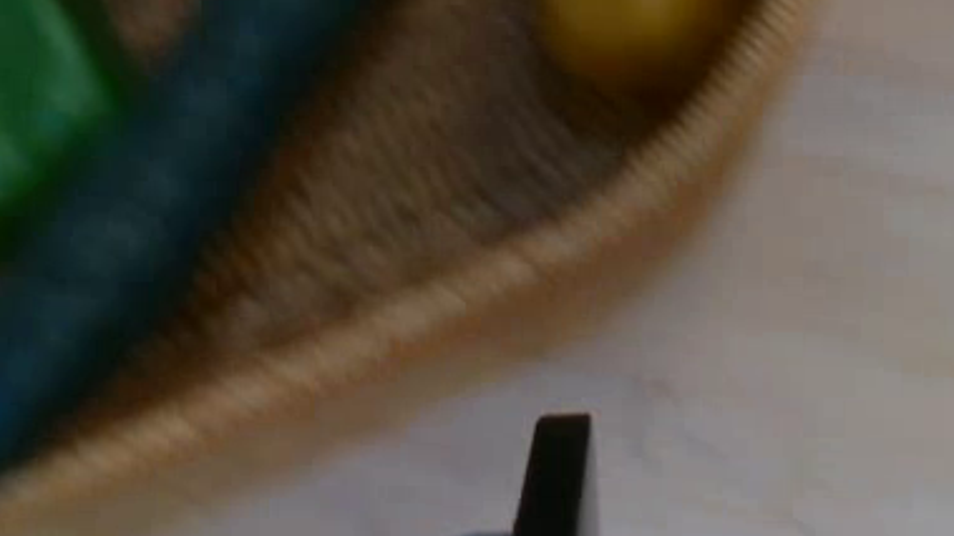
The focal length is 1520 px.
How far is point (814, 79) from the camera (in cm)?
39.9
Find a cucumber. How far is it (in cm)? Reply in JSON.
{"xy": [215, 119], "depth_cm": 36.3}
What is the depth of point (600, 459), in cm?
37.6
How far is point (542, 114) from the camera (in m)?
0.407
